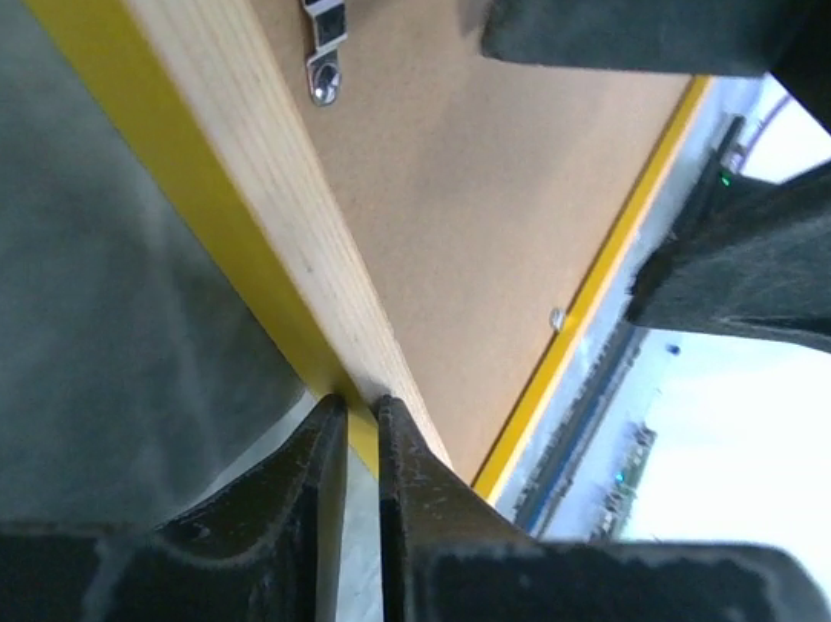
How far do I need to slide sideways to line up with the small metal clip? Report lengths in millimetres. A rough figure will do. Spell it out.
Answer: four millimetres to the left
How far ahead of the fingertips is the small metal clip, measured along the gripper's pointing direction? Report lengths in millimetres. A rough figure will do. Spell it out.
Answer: twenty-seven millimetres
